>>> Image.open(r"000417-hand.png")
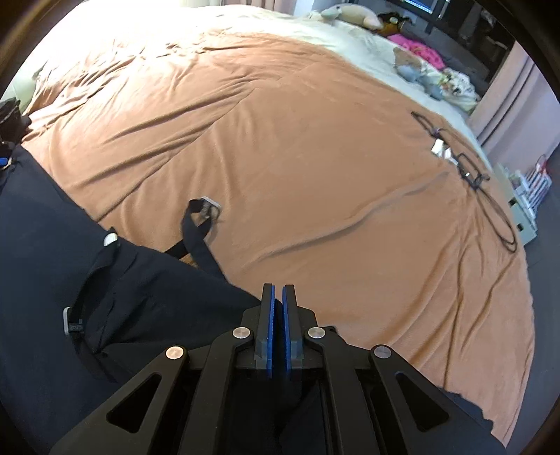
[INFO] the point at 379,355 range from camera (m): 0.065
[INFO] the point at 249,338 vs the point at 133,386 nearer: point at 133,386
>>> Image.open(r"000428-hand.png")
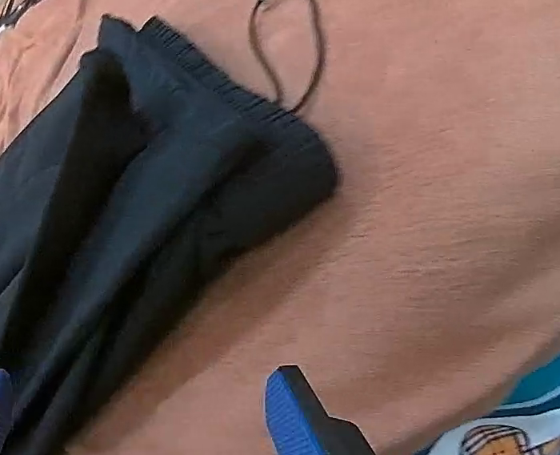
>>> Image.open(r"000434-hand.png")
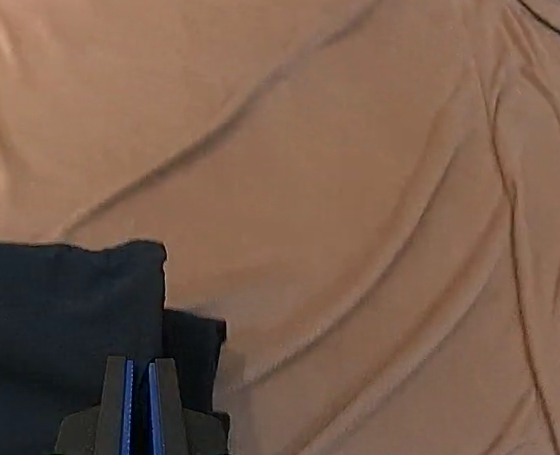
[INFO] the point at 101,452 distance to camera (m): 0.076
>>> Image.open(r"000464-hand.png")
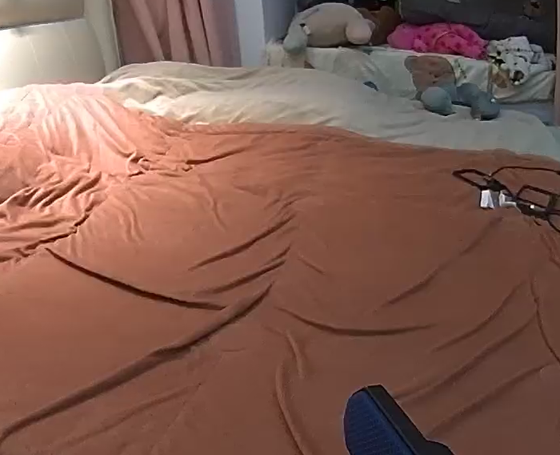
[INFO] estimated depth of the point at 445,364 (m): 0.445
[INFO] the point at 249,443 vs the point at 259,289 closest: point at 249,443
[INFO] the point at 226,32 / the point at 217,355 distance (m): 1.530
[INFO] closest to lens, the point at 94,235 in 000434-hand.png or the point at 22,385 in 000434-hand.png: point at 22,385 in 000434-hand.png
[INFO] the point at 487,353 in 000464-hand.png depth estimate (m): 0.461
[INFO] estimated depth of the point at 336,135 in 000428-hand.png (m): 0.199
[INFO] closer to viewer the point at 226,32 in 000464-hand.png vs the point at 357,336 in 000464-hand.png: point at 357,336 in 000464-hand.png
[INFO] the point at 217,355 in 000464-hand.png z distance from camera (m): 0.464
